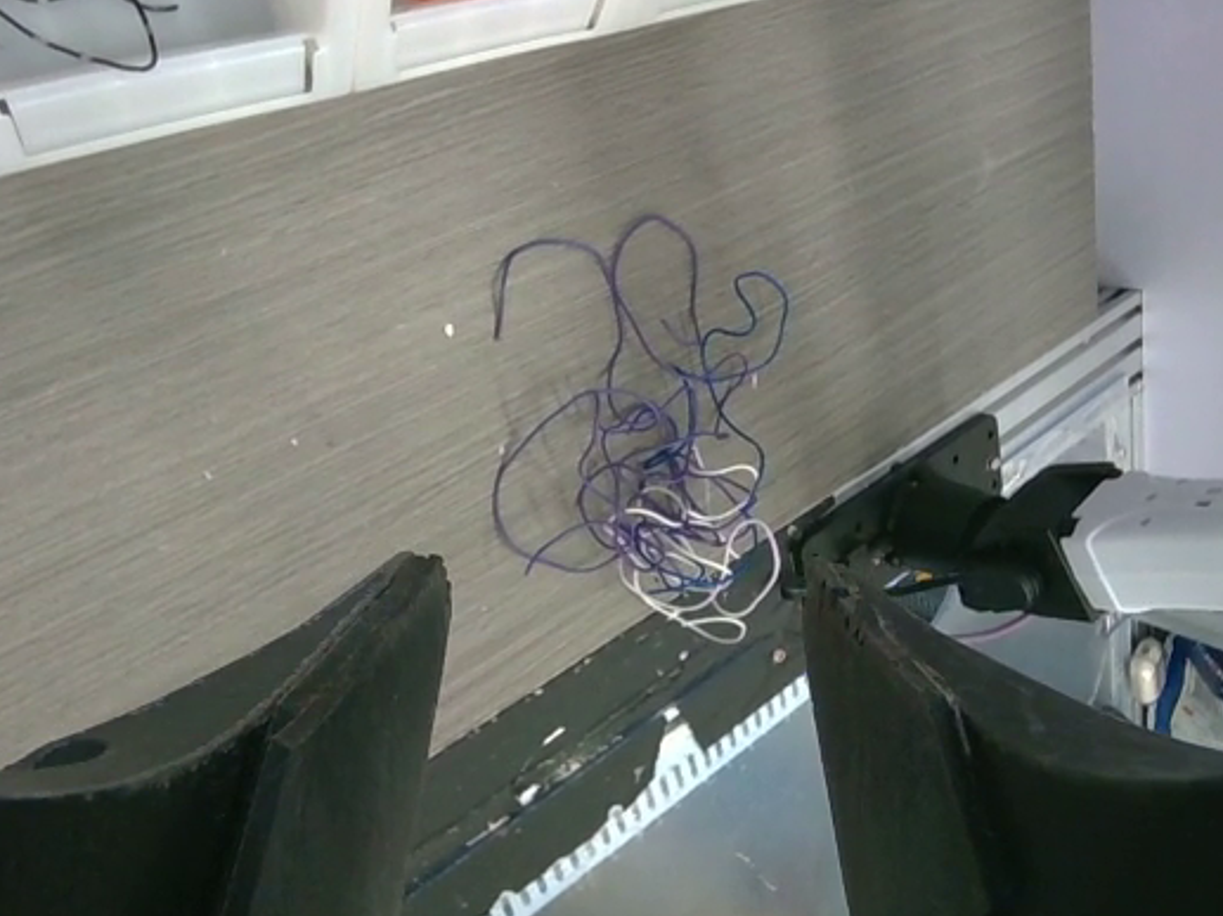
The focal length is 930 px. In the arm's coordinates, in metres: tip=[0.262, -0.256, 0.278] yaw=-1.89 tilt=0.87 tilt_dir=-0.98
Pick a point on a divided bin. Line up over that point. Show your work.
Divided bin: at (254, 13)
Spot straight below the gripper: (226, 377)
Offset right in the image ≈ 0.019 m
Offset up in the image ≈ 0.132 m
Image right, in the arm's axes = (cos(yaw), sin(yaw)) = (cos(-1.89), sin(-1.89)) = (-0.314, -0.949)
Image up, in the arm's axes = (-sin(yaw), cos(yaw)) = (0.949, -0.314)
Move = offset right × image right + offset up × image up = 0.019 × (-0.314, -0.949) + 0.132 × (0.949, -0.314) = (0.119, -0.059) m
Goal = tip + move = (0.262, -0.256) + (0.119, -0.059) = (0.381, -0.315) m
Length of the move = √(0.119² + (-0.059)²) = 0.133 m
Lined up to begin with (within 0.02 m)? 0.133 ≥ 0.02, so no
